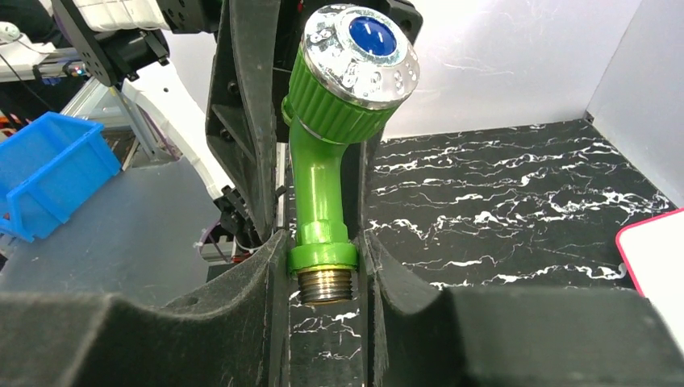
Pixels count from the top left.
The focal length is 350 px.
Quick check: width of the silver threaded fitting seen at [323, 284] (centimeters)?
1.2 cm
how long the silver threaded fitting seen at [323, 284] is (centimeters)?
1.9 cm
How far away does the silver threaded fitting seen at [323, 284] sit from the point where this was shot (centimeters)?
12.5 cm
